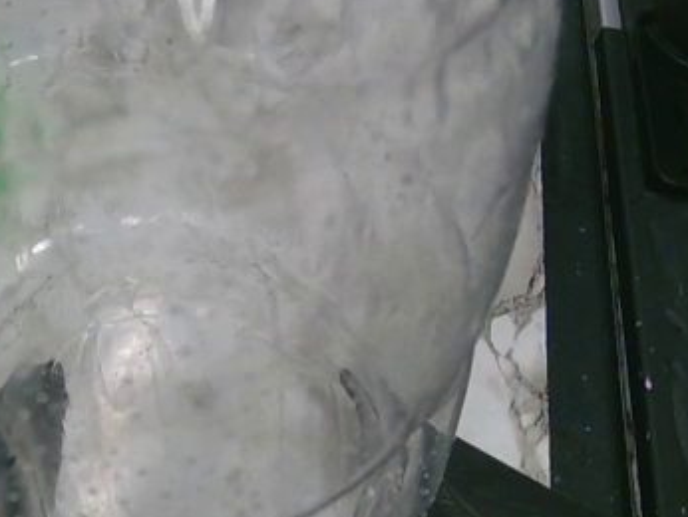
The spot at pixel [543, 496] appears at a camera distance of 9.0 cm.
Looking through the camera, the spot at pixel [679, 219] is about 36.3 cm away.
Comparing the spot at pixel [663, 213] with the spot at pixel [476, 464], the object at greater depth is the spot at pixel [663, 213].
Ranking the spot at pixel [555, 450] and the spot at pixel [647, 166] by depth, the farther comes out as the spot at pixel [647, 166].
